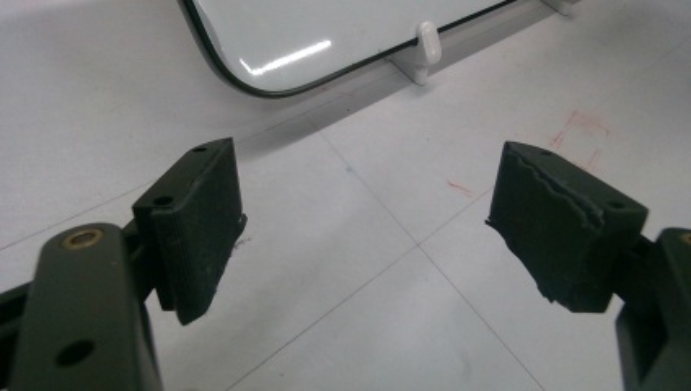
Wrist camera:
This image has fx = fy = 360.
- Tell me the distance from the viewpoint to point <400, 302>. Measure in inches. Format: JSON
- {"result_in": 5.8}
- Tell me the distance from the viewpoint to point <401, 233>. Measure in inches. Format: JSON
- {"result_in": 6.5}
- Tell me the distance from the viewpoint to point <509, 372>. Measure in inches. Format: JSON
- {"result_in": 5.5}
